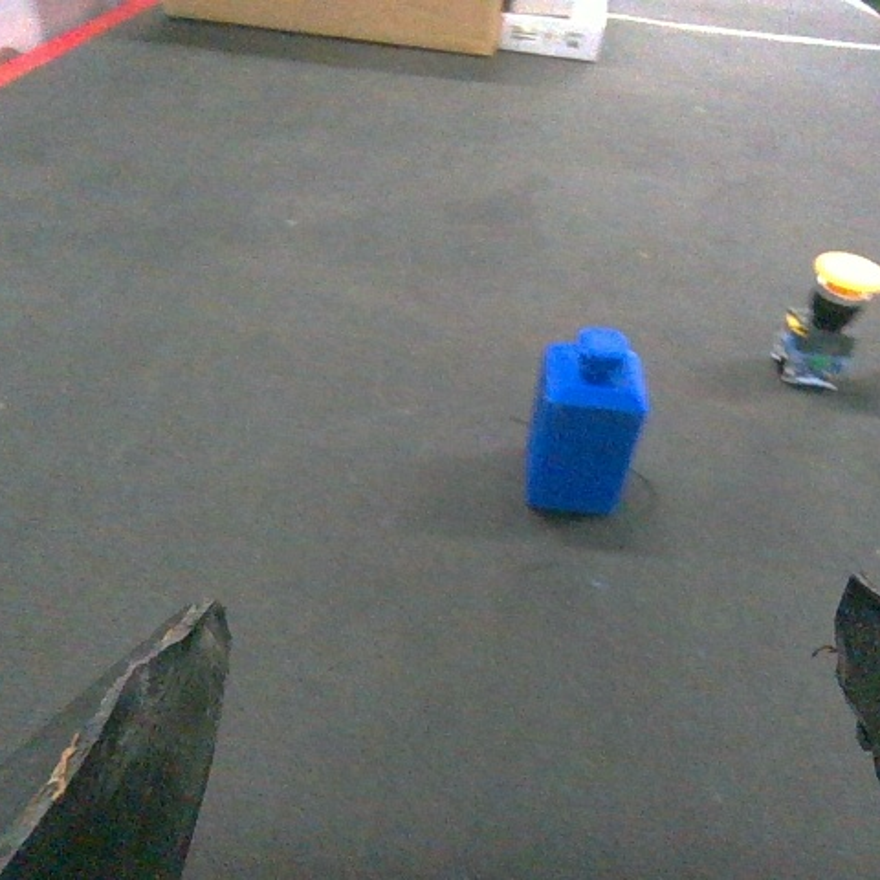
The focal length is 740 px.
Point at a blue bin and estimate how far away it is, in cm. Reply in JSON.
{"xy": [593, 395], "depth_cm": 33.3}
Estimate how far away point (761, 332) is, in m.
0.521
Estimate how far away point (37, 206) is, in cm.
57.9
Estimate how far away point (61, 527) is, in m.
0.344
